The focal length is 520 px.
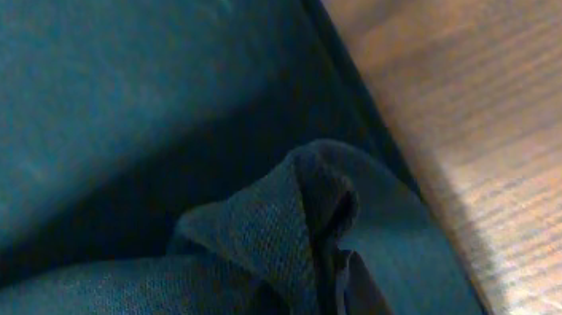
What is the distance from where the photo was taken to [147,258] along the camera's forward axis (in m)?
0.165

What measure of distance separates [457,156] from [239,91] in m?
0.066

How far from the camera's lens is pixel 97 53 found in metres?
0.161

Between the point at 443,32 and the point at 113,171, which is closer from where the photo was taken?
the point at 443,32

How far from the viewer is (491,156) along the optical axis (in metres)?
0.144

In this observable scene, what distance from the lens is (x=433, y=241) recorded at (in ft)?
0.485

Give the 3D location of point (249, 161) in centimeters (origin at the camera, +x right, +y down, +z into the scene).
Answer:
(-0.9, 0.1, 15.6)

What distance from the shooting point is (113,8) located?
158 mm

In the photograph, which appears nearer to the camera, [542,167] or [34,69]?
[542,167]

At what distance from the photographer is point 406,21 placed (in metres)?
0.143

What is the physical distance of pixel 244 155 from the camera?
0.156 metres

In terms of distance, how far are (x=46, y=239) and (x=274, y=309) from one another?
0.394 feet

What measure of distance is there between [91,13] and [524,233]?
144 millimetres

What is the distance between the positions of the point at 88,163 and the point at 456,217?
0.113 m

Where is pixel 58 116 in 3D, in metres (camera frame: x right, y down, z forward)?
(-0.070, -0.013, 0.166)

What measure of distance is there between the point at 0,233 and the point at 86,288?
1.42 inches

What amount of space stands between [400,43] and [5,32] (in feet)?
0.405

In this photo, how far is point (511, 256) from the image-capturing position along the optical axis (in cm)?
14.7

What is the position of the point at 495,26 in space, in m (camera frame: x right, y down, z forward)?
(0.060, -0.037, 0.138)

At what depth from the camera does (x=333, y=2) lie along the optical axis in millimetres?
146
